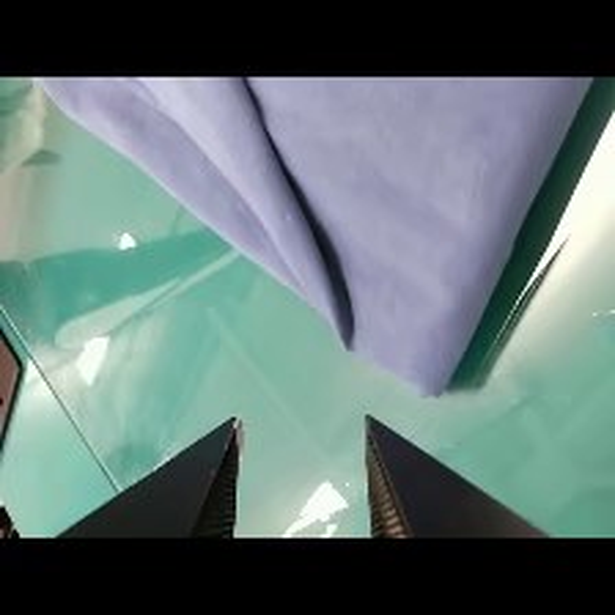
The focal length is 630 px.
what is distance of point (204, 476) to the camera -> Roughly 12.8 cm
what is distance of point (152, 193) to the camera -> Roughly 37.7 cm
what is distance of point (542, 437) to the camera -> Roughly 23.2 cm
what is distance of point (135, 215) to the camera -> Roughly 39.4 cm
what is distance of point (34, 377) to the camera -> Roughly 54.2 cm
what is distance of point (308, 402) to the camera -> Roughly 31.5 cm
Next, the distance between point (308, 402) and point (34, 377). -> Roughly 31.6 cm
